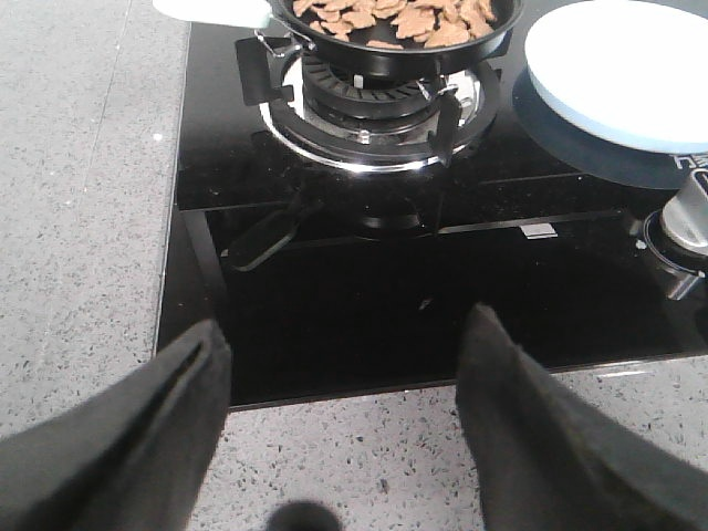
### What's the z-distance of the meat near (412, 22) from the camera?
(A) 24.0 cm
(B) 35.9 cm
B

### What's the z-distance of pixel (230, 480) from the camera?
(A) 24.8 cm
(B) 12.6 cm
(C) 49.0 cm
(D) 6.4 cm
A

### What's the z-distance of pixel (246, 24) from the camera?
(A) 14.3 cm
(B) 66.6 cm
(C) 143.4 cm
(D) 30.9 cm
D

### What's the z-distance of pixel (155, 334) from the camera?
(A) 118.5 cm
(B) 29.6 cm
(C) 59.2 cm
B

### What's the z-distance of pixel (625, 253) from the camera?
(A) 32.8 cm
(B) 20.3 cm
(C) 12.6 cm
A

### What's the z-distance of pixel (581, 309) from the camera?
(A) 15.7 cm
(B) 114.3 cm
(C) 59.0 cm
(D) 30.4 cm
D

